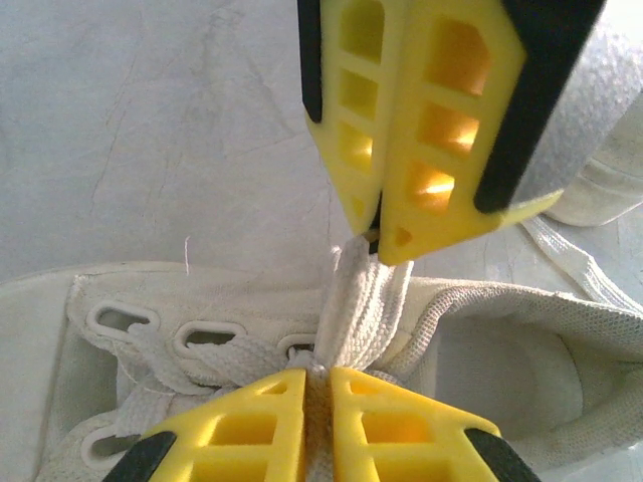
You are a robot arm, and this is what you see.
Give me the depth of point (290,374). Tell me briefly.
Roughly 86 mm from the viewpoint.

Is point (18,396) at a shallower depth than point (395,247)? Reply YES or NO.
NO

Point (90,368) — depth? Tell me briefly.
123 mm or so.

